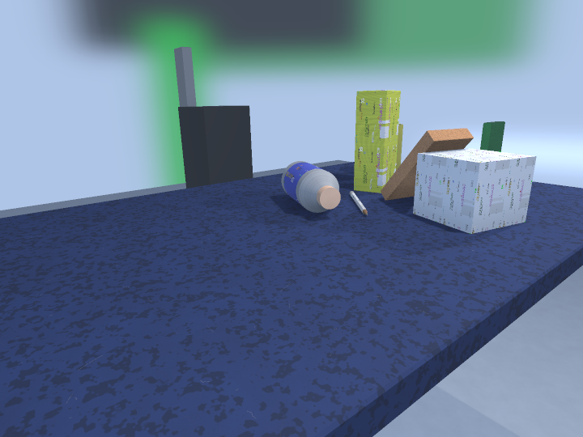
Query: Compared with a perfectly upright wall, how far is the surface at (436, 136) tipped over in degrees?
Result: 47 deg
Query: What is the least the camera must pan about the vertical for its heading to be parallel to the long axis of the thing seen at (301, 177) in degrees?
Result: 16 deg
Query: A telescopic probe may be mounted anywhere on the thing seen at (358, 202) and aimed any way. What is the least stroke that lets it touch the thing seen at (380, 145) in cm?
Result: 3.5 cm
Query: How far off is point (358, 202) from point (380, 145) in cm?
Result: 12.6 cm
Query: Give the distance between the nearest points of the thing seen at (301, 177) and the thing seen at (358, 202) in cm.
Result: 3.5 cm
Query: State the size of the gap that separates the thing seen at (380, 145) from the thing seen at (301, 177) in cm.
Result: 7.9 cm
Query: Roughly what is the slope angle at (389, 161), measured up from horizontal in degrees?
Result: 90 deg
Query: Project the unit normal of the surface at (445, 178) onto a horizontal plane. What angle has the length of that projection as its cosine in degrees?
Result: 0 deg
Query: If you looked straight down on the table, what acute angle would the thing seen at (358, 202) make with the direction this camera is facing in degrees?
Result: 0 deg
